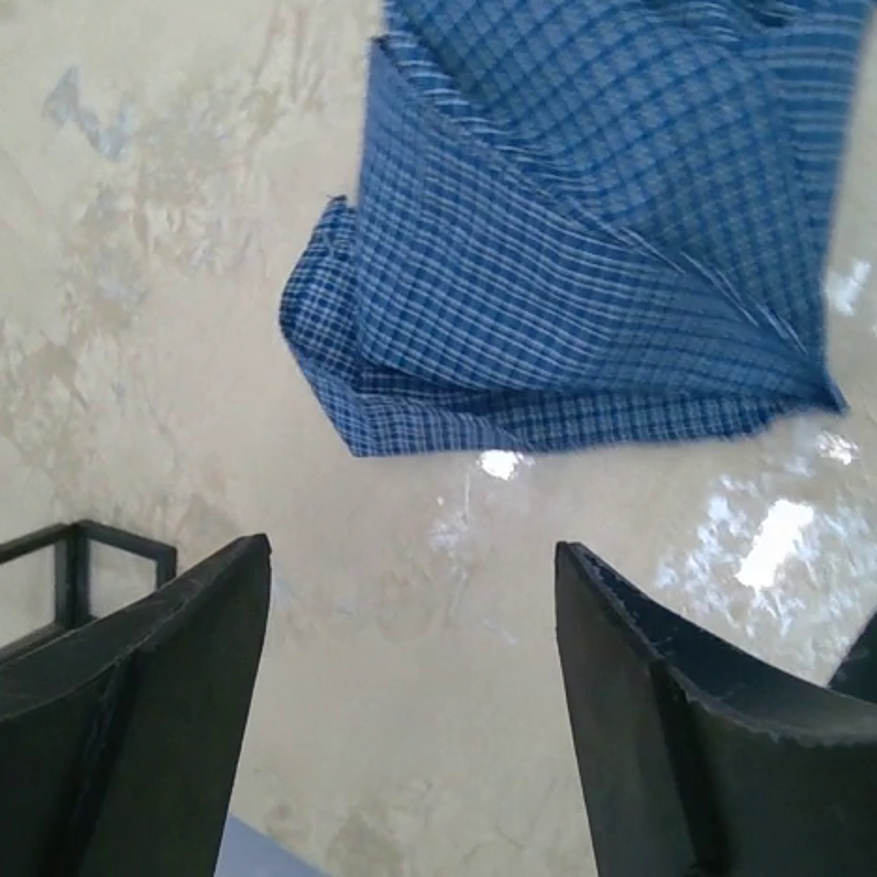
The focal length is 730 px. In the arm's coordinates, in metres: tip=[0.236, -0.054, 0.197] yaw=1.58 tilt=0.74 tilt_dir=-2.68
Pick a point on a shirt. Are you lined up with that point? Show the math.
Shirt: at (589, 257)
Going straight down, the gripper lands at: (579, 416)
Error right in the image ≈ 0.012 m
Error up in the image ≈ 0.063 m
Image right, in the arm's axes = (cos(yaw), sin(yaw)) = (cos(1.58), sin(1.58)) = (-0.009, 1.000)
Image up, in the arm's axes = (-sin(yaw), cos(yaw)) = (-1.000, -0.009)
Move = error right · image right + error up · image up = 0.012 · (-0.009, 1.000) + 0.063 · (-1.000, -0.009) = (-0.063, 0.011) m
New position = tip + move = (0.236, -0.054) + (-0.063, 0.011) = (0.173, -0.043) m
Distance to move = √((-0.063)² + 0.011²) = 0.064 m
Lined up (within 0.02 m)? 0.064 ≥ 0.02, so no
